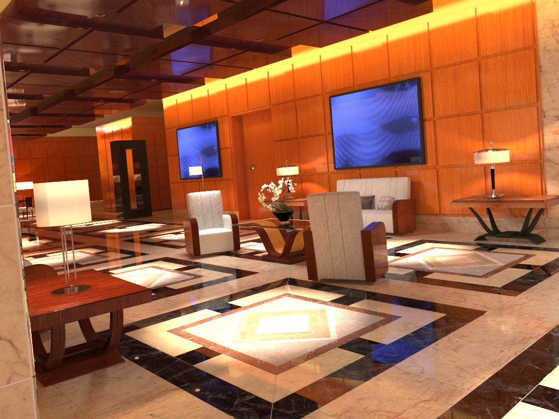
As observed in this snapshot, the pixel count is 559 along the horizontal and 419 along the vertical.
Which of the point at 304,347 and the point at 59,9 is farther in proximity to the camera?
the point at 59,9

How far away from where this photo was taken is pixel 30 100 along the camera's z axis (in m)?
11.4

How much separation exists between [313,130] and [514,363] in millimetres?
7511

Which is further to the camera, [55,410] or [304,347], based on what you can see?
[304,347]

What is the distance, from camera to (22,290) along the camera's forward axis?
1.65 meters

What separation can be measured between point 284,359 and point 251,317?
979 millimetres

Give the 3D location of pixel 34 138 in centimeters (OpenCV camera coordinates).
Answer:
(-1028, -218, 2032)

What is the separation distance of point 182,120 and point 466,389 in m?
12.1

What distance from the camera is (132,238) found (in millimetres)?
10216

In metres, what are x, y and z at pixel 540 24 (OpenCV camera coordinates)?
(3.61, -2.29, 6.69)

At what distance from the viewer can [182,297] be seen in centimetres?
497

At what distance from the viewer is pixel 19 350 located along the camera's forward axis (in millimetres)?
1640

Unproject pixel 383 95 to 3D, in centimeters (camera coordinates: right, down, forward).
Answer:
(184, -168, 857)

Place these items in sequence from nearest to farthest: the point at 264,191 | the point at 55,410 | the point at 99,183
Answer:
the point at 55,410 < the point at 264,191 < the point at 99,183

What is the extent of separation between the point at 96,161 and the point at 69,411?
25333 millimetres

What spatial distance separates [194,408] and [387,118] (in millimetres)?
6858

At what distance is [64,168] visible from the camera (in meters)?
25.2

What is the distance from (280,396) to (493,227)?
208 inches

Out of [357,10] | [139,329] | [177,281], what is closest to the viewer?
[139,329]

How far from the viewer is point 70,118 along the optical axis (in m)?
15.1

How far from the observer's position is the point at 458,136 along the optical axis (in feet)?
25.1

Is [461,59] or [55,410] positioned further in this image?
[461,59]

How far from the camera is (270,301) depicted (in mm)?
4571
